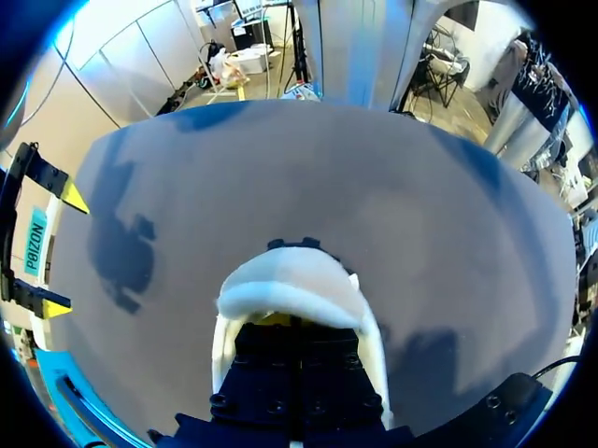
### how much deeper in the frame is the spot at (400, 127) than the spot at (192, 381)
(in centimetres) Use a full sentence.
Along the viewing axis, the spot at (400, 127) lies beyond the spot at (192, 381) by 7.4 centimeters.

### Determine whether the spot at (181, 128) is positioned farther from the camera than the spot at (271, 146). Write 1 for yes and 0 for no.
1

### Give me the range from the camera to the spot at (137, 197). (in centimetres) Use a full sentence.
Judging by eye, the spot at (137, 197) is 22.6 centimeters from the camera.

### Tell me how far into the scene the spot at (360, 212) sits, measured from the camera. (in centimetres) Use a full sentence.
Judging by eye, the spot at (360, 212) is 18.4 centimeters from the camera.

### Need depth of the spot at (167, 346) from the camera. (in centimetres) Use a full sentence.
The camera's distance to the spot at (167, 346) comes out to 15.6 centimeters.

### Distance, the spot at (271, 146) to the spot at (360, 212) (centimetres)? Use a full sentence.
From the spot at (271, 146) to the spot at (360, 212) it is 13.0 centimeters.

